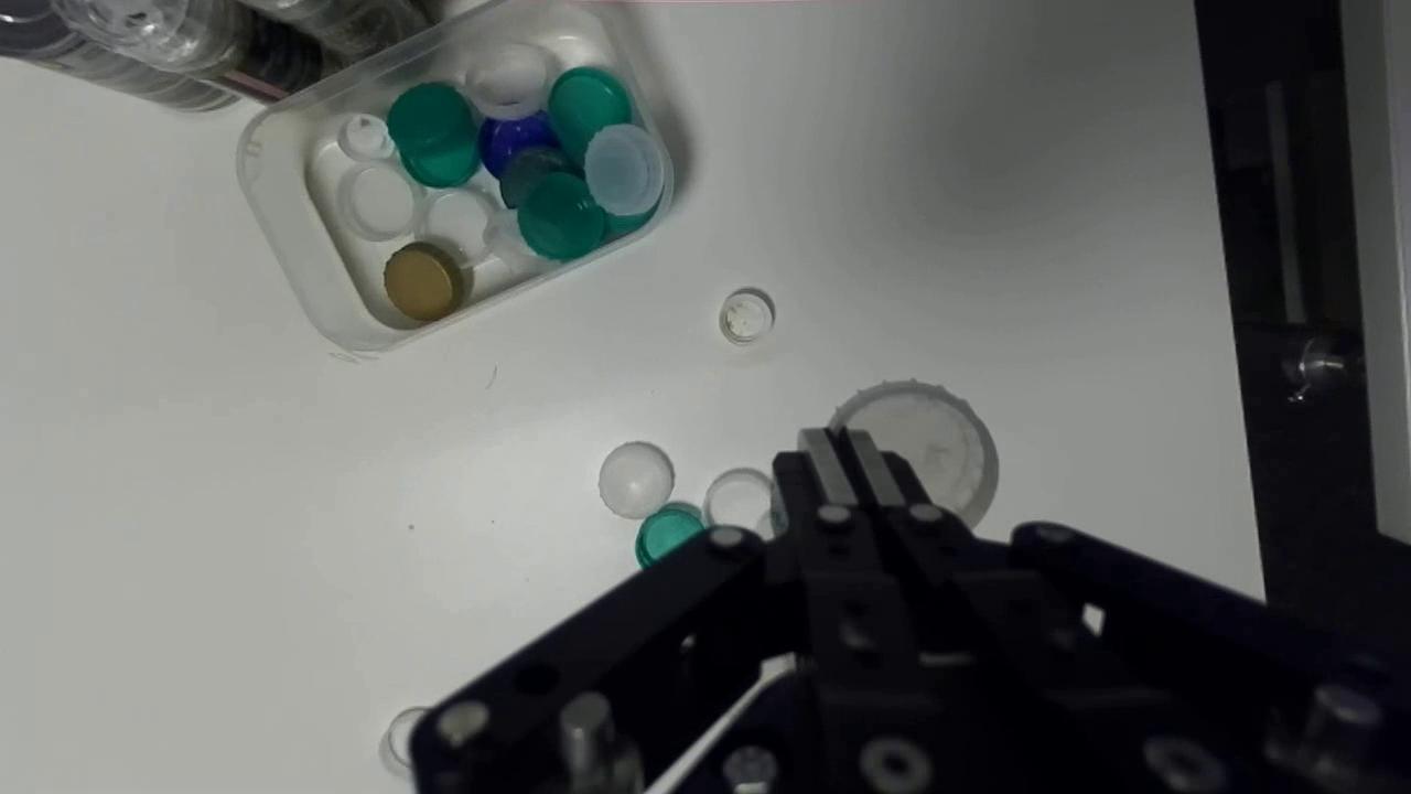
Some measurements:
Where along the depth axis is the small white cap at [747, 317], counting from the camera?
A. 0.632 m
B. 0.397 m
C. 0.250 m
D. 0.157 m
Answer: B. 0.397 m
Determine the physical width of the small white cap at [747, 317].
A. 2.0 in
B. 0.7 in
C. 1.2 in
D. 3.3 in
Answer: C. 1.2 in
